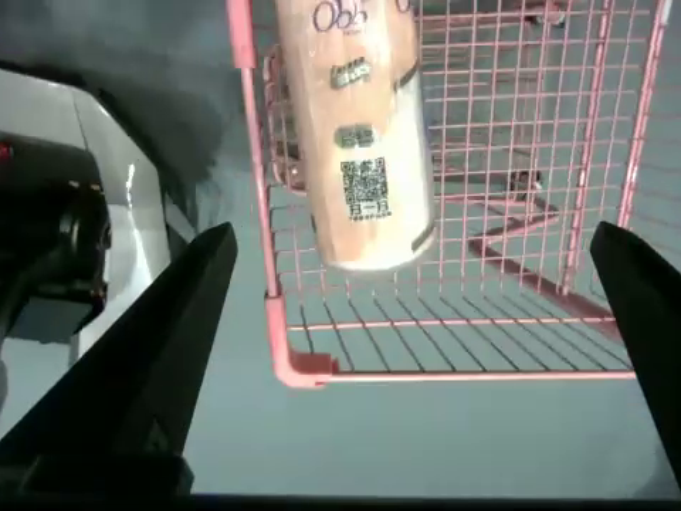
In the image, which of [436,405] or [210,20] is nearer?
[210,20]

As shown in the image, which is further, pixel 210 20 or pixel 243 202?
pixel 243 202

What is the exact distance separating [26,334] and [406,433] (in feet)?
3.430

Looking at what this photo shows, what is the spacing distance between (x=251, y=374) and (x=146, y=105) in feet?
2.387

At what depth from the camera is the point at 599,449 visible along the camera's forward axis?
156.7 cm

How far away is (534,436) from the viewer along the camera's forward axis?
1.508 meters

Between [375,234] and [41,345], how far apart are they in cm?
105.9

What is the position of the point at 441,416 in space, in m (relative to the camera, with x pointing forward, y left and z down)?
(1.431, -0.321, 0.506)

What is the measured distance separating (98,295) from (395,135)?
828 millimetres

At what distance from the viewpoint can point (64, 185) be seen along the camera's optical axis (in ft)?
2.631

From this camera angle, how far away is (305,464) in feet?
4.828

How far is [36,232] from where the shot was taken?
0.800 metres

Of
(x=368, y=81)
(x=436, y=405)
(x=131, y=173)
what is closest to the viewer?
(x=368, y=81)

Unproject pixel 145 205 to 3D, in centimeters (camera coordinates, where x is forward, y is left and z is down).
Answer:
(79.9, 32.3, -8.4)

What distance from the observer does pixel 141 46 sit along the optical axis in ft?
3.010

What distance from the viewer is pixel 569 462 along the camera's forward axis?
1583 millimetres

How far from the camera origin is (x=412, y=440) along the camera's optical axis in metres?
1.464
